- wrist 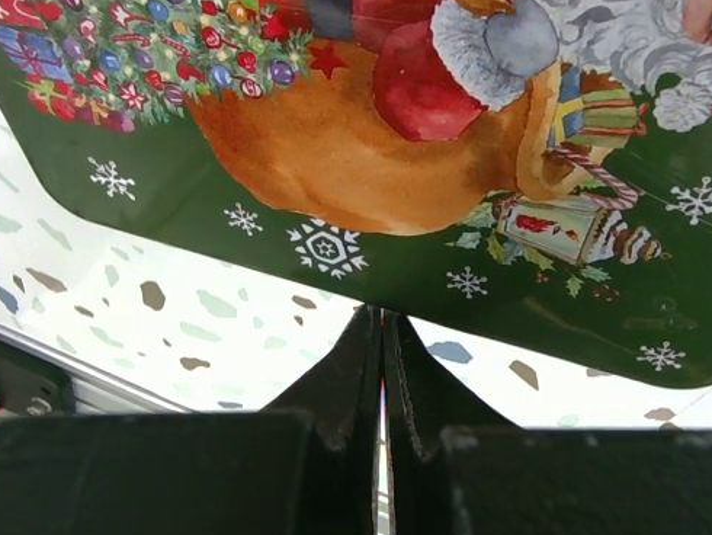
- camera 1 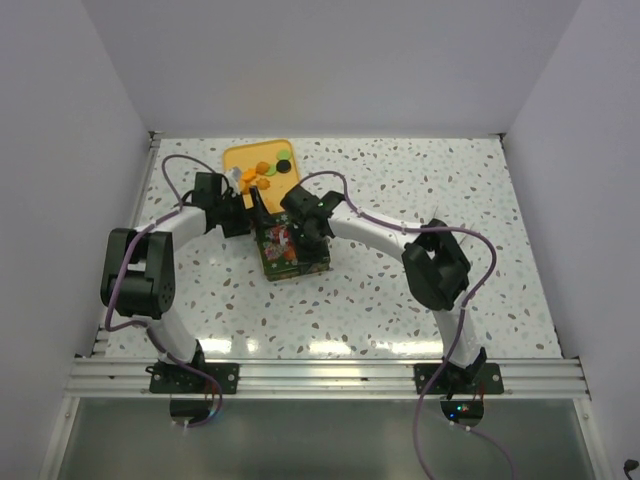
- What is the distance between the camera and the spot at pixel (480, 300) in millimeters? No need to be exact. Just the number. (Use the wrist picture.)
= 121
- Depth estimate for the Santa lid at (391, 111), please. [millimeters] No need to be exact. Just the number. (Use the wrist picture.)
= 94
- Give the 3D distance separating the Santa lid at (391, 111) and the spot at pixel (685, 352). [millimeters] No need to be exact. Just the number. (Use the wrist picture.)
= 74
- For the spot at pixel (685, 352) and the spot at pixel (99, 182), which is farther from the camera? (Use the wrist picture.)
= spot at pixel (99, 182)
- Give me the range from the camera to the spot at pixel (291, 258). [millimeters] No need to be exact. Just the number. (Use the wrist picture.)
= 131
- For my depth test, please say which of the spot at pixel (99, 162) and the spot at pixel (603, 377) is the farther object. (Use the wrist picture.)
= spot at pixel (603, 377)
